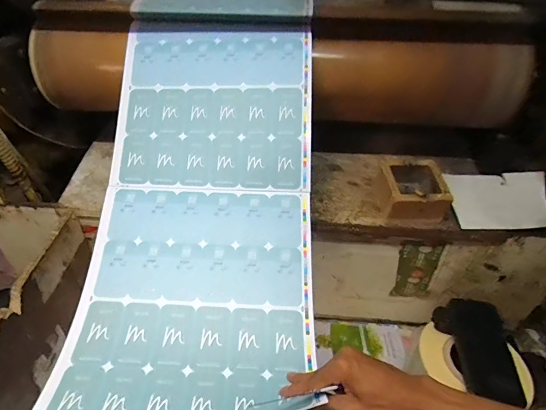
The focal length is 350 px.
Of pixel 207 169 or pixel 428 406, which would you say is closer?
pixel 428 406

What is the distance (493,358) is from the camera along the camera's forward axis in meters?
0.627

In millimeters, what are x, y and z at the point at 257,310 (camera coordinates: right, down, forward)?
(-26, 163, 555)

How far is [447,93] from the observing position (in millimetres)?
1014

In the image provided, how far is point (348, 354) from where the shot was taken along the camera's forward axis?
432 mm

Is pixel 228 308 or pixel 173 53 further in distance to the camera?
pixel 173 53

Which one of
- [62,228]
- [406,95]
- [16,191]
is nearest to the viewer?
[62,228]

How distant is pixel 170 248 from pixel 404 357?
2.301 feet

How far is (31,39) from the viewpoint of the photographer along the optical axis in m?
0.682

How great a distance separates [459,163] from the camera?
0.886 meters

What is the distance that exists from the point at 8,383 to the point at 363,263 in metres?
0.745

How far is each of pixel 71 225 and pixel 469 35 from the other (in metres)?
0.973

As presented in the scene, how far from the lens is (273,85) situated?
25.85 inches

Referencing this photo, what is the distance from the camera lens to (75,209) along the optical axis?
76.3 centimetres

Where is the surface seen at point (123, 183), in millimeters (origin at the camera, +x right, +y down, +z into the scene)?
(-273, -39, 624)

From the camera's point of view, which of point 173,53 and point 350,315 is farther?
point 350,315

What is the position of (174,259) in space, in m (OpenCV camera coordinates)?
(-0.164, 0.090, 0.579)

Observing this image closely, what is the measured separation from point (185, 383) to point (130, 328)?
119 mm

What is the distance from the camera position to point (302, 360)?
1.700 feet

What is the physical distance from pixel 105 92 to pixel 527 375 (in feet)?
3.156

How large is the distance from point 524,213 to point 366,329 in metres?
0.482

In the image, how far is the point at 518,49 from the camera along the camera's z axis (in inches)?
27.83

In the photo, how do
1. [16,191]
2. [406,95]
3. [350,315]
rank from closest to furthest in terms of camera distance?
1. [16,191]
2. [350,315]
3. [406,95]
